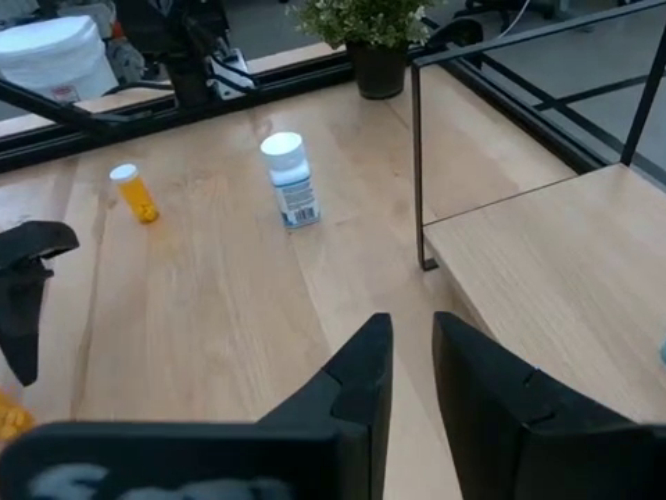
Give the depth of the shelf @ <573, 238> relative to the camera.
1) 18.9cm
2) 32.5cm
2
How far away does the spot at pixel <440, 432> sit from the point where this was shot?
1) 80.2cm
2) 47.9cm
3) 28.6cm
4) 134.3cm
3
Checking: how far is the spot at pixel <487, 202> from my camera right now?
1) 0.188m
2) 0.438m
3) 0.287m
2
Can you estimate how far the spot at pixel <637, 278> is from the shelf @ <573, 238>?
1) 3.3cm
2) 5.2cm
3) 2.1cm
2
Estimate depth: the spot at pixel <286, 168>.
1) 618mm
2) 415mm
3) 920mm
2
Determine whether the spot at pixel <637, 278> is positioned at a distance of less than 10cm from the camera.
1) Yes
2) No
2
